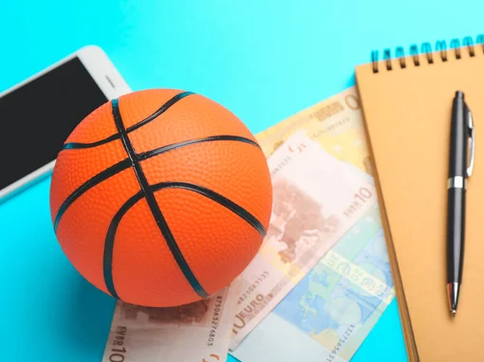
<question>Estimate depth: the silver pen clip. [cm] A rough figure will do. Reply in plain English.</question>
<answer>The silver pen clip sits about 47 cm away.</answer>
<question>What's the depth of the metal spiral binding in this frame? [cm] A rough figure will do. Reply in plain English.</question>
<answer>Approximately 50 cm.</answer>
<question>At what distance from the camera does the black pen appear? [cm] A rough figure will do. Reply in plain English.</question>
<answer>46 cm or so.</answer>
<question>Estimate the depth separation of the point at [29, 233] relative to the orange basketball located at [160, 197]. [cm] A rough figure will do. Reply in plain English.</question>
<answer>11 cm farther.</answer>
<question>Is the point at [0, 10] less than 32 cm out from the lens? (Y/N)</question>
<answer>N</answer>
<question>The point at [416, 26] and the point at [177, 175]: which of them is farther from the lens? Reply in plain English.</question>
<answer>The point at [416, 26] is the more distant one.</answer>
<question>Estimate how far the metal spiral binding located at [437, 49] lies from the black pen located at [458, 193] in the physical scene. [cm] A rough figure will do. Reply in plain English.</question>
<answer>approx 10 cm</answer>
